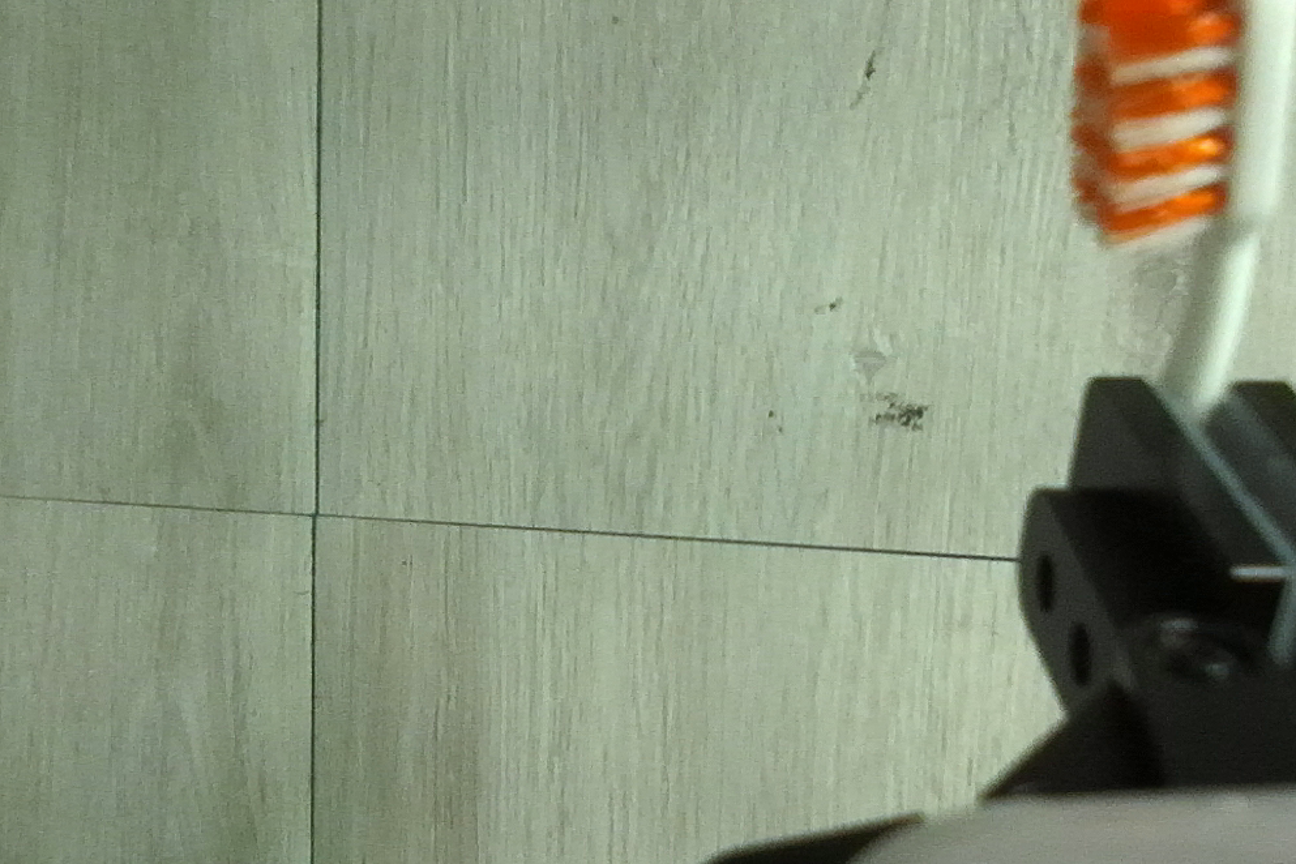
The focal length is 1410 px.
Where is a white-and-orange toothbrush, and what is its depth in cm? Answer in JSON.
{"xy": [1194, 5], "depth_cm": 11.9}
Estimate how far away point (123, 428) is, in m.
0.44
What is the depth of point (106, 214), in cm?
43.7
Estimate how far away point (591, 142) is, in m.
0.41
